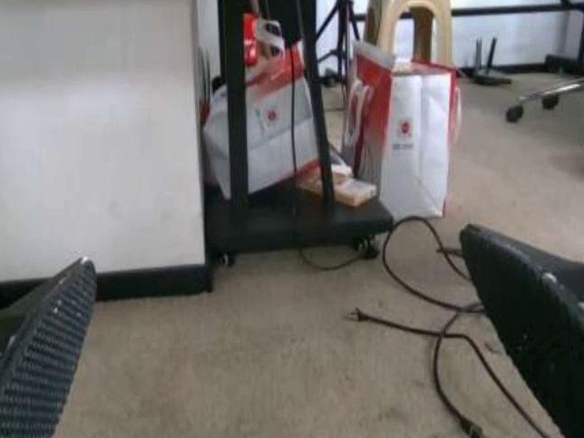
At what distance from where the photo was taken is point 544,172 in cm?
153.9

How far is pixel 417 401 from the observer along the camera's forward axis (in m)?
0.675

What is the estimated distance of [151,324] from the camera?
2.649ft

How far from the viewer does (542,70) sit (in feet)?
10.567

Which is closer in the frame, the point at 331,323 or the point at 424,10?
the point at 331,323

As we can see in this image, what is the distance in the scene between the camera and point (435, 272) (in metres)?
0.983

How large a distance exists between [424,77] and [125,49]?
71.4 centimetres

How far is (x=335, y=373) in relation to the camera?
720 mm

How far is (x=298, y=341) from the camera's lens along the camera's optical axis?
78.2 centimetres

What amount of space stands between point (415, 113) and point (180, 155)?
597 millimetres

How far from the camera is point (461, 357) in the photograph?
0.759 meters

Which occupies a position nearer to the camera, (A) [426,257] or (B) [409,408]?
(B) [409,408]

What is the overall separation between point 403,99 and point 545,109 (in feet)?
4.976

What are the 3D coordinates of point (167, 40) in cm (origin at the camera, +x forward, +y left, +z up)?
(75.6, 21.9, 23.5)

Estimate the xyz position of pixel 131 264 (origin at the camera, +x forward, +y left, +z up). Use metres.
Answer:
(0.854, 0.320, -0.069)

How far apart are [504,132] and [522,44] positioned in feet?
4.939

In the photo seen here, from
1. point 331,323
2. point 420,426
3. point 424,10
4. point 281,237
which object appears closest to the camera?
point 420,426

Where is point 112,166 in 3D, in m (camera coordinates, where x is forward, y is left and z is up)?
(0.794, 0.335, 0.073)

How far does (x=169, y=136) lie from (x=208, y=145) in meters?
0.233

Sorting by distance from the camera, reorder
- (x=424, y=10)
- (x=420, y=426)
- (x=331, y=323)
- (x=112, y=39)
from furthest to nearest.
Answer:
(x=424, y=10) → (x=331, y=323) → (x=112, y=39) → (x=420, y=426)

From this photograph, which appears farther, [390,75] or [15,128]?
[390,75]

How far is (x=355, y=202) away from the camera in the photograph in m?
1.044

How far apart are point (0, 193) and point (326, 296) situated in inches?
25.41
